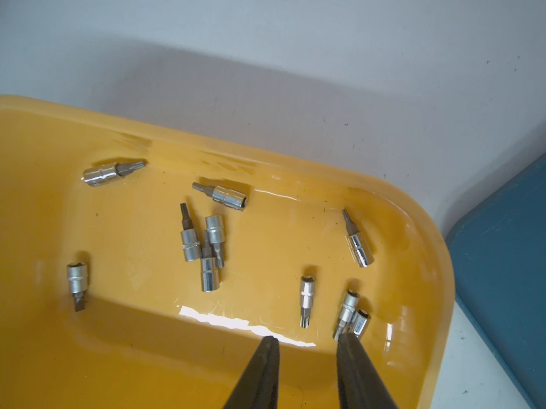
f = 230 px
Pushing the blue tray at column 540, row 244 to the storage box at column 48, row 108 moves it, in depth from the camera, closer
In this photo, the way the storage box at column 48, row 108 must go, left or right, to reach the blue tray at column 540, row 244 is right.
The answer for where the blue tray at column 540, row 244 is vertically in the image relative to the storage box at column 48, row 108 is down.
